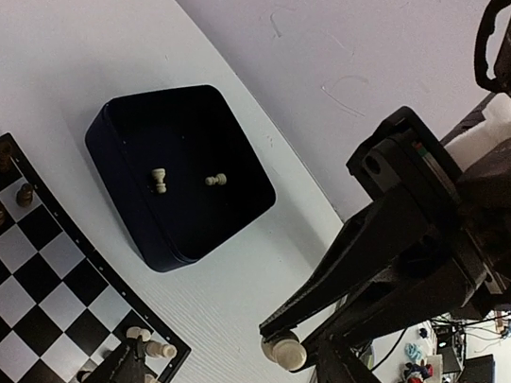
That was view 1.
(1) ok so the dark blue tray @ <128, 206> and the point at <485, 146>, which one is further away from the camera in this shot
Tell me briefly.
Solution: The more distant is the dark blue tray @ <128, 206>.
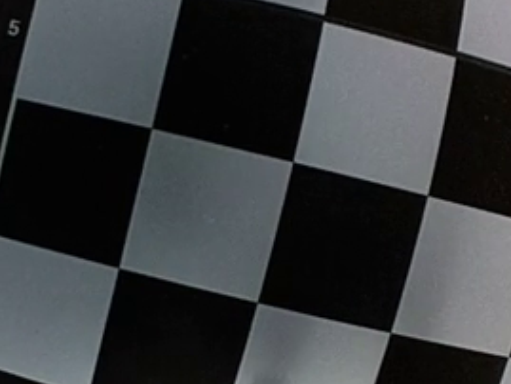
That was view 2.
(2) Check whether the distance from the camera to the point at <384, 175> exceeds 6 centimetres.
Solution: Yes
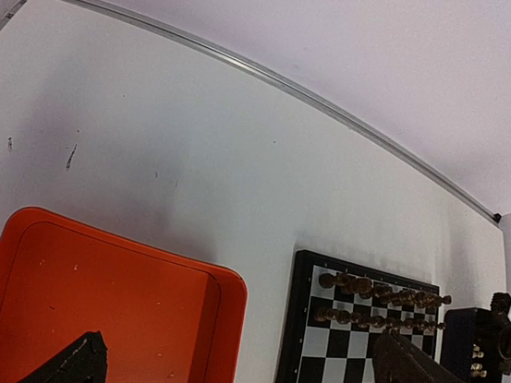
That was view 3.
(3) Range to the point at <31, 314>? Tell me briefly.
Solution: Estimated at 19.2 centimetres.
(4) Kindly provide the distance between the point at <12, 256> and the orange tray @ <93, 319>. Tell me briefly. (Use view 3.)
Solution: Approximately 8.4 centimetres.
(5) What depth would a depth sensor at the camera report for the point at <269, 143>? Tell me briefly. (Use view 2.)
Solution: 14.1 centimetres, roughly.
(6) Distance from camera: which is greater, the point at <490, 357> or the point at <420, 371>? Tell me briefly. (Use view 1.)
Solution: The more distant is the point at <490, 357>.
